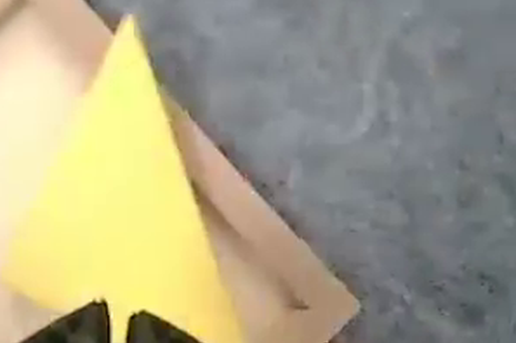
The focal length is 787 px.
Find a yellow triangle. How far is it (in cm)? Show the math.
Position in the image: (118, 187)
Endpoints: (8, 257), (194, 194)
Span in pixels = √((194 − 8)² + (257 − 194)²) = 196 px
Real span ≈ 4.9 cm
Depth = focal length × real span ÷ span in pixels = 787 × 4.9 ÷ 196 = 19.7 cm
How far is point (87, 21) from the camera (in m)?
0.189
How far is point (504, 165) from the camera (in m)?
0.212
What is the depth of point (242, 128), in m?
0.204
